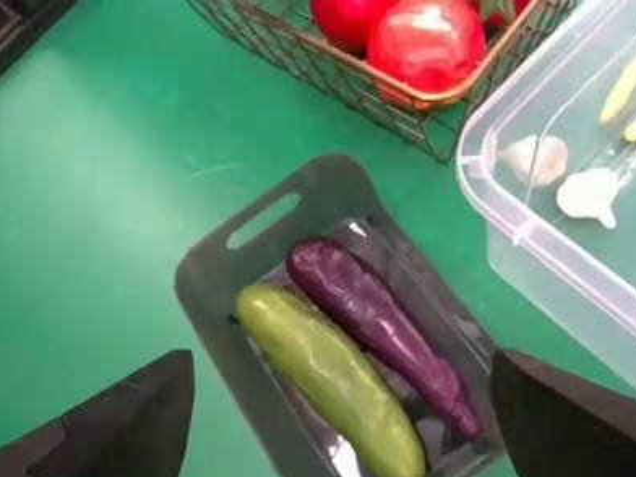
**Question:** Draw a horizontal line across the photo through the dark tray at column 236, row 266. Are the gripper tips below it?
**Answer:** yes

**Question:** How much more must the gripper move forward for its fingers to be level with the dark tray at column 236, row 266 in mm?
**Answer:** 248 mm

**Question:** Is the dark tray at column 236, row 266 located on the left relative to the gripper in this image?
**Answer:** yes

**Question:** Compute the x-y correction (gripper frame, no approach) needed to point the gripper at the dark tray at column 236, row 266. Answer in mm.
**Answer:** 59 mm left, 56 mm down

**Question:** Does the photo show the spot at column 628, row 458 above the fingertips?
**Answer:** no

